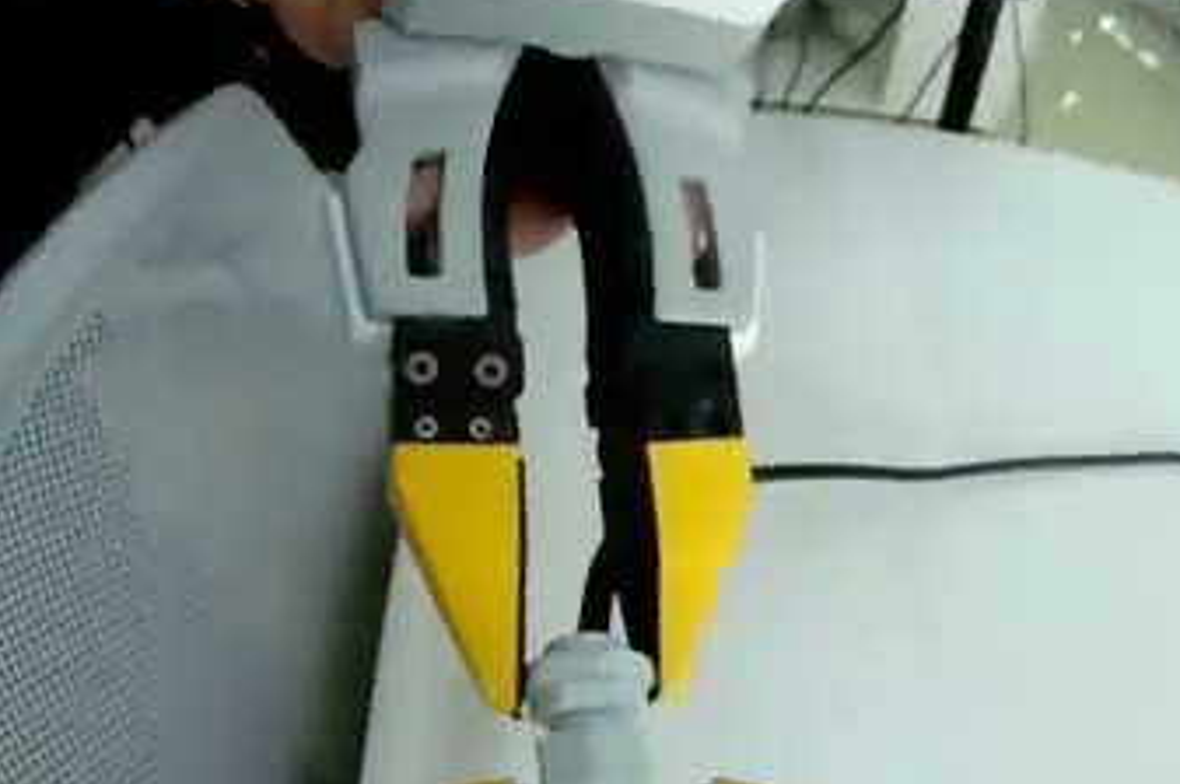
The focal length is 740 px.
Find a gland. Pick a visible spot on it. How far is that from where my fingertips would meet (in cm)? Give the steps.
Where the fingertips would meet: at (605, 766), depth ≈ 12.5 cm
Gland: at (586, 726), depth ≈ 11.2 cm
Ahead = object depth - fingertip depth = 11.2 - 12.5 = -1.3 cm
Right of the fingertips ≈ -0.4 cm
Down from the fingertips ≈ -1.4 cm
Distance = √(ahead² + right² + down²) = √((-1.3)² + (-0.4)² + (-1.4)²) = 2.0 cm
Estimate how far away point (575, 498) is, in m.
0.318
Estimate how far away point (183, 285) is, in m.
0.257
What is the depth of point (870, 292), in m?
0.389
